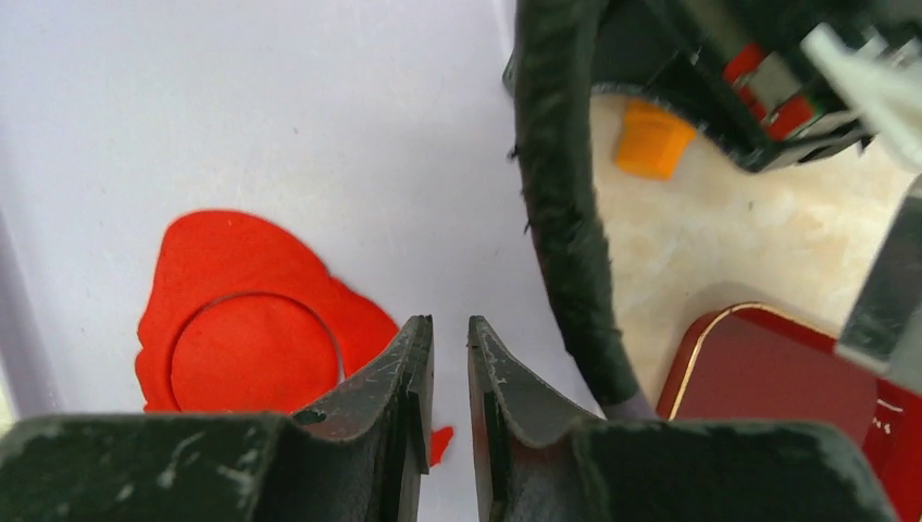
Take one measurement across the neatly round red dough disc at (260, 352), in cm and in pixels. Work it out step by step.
Real size ≈ 6.2 cm
Edges: (174, 352), (335, 352)
Size in the image = 335 − 174 = 161 px
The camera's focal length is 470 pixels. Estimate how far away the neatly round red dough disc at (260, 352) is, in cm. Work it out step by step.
Distance = focal length × real size ÷ size in the image = 470 × 6.2 ÷ 161 = 18.1 cm
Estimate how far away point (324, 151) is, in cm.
19.2
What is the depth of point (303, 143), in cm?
19.0
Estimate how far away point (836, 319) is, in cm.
25.2
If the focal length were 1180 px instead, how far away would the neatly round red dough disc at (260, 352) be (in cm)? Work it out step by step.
Distance = focal length × real size ÷ size in the image = 1180 × 6.2 ÷ 161 = 45.4 cm
